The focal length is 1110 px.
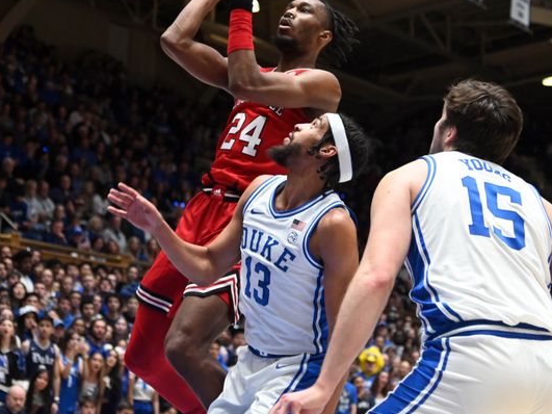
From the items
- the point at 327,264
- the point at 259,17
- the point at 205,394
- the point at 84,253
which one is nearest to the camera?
the point at 327,264

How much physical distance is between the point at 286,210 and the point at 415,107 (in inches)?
1005

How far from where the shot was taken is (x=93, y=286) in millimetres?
13750

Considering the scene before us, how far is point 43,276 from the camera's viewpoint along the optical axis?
13.0 metres

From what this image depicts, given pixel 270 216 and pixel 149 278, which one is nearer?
pixel 270 216

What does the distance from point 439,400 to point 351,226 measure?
1137 millimetres

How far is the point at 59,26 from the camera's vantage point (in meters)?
22.6

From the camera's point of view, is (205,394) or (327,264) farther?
(205,394)

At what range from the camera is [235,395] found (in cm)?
418

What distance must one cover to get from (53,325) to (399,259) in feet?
29.9

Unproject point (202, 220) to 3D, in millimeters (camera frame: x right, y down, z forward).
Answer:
(-335, 59, 5043)

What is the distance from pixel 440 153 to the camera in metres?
3.52

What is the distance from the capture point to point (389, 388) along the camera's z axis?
48.2 feet

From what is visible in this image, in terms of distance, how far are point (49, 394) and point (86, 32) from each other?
1350 centimetres

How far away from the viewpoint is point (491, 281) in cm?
321

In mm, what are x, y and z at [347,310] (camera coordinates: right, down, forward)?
(197, 285, 3083)

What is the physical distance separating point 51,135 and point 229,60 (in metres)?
13.8

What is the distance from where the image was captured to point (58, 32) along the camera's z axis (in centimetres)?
2256

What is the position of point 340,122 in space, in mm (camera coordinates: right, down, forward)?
(244, -321, 4220)

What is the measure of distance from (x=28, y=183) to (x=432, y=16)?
39.7 feet

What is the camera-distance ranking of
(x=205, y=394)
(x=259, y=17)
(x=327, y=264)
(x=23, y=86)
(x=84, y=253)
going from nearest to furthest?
(x=327, y=264) < (x=205, y=394) < (x=84, y=253) < (x=23, y=86) < (x=259, y=17)

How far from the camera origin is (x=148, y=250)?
1759 centimetres

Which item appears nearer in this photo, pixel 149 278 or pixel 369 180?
pixel 149 278
